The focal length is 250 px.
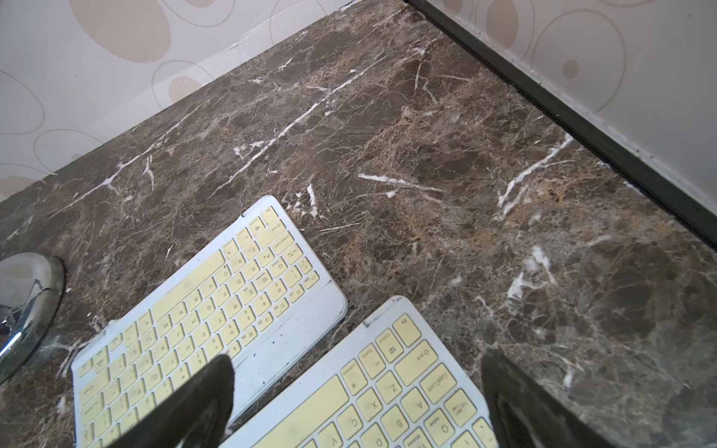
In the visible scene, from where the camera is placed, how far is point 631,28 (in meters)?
0.213

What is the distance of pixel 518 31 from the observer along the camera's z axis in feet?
1.020

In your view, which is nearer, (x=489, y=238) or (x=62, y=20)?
(x=489, y=238)

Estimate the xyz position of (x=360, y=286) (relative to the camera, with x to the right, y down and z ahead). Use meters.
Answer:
(0.003, 0.051, 0.211)

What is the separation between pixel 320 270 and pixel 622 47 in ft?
1.083

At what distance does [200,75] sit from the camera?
16.99 inches

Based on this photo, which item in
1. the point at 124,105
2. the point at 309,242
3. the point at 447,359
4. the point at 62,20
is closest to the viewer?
the point at 447,359

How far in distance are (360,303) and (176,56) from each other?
0.473 meters

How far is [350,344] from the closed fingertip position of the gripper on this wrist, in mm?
104

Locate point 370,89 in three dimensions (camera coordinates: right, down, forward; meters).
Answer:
(0.017, -0.153, 0.309)

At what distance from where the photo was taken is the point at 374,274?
21.2 cm

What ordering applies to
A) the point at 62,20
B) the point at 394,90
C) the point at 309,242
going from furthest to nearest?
the point at 62,20, the point at 394,90, the point at 309,242

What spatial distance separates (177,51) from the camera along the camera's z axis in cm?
39.9

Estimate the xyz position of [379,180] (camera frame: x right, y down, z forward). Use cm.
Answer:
(2.3, -3.9, 25.0)

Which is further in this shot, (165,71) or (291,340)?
(165,71)

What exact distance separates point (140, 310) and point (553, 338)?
14.11 inches

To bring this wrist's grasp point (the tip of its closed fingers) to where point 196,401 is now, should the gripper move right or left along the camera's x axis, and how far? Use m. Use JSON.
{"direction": "left", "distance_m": 0.048}

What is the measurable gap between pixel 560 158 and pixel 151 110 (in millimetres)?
596

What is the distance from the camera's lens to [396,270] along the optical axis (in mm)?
209

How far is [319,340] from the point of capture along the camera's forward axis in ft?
0.659

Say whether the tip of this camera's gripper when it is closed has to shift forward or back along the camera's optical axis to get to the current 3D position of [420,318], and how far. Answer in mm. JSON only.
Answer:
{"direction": "forward", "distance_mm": 93}

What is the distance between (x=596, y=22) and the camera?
0.769 ft

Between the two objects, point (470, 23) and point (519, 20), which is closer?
point (519, 20)

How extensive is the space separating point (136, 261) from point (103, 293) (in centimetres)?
4.4

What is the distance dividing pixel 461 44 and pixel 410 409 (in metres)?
0.356

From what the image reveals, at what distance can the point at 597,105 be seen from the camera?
265 millimetres

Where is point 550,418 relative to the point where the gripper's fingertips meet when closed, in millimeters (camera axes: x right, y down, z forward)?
(49, -4, -31)
